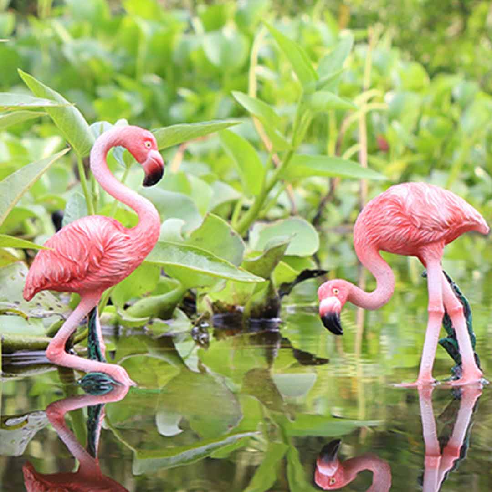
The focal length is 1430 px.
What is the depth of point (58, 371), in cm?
137.3
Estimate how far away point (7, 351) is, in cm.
144.4
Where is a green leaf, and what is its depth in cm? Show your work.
Pixel: (197, 263)
Edges: (151, 251), (263, 280)
Size in the image = √((263 − 151)² + (280 − 251)²) = 116 px
Real size ≈ 11.0 cm
Distance = focal length × real size ÷ size in the image = 1430 × 11.0 ÷ 116 = 135.6 cm
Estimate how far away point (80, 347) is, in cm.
147.1
